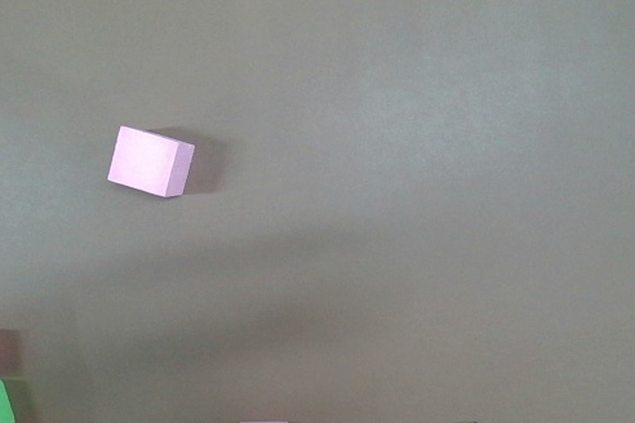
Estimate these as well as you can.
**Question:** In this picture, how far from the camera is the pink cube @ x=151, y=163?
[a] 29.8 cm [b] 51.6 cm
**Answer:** [b] 51.6 cm

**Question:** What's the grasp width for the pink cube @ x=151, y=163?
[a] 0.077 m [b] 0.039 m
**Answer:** [a] 0.077 m

